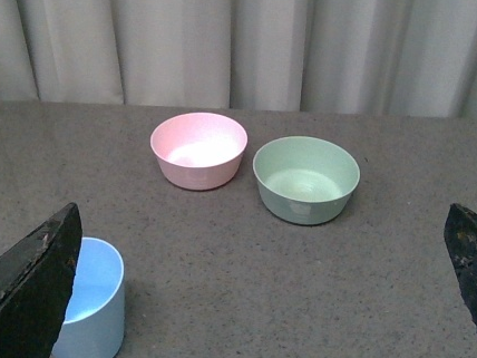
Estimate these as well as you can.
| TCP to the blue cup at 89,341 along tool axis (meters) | 0.12 |
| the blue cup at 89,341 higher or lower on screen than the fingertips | lower |
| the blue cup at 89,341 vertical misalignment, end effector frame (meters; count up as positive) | -0.23 |
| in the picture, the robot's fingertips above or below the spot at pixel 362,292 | above |
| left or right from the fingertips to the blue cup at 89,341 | left |
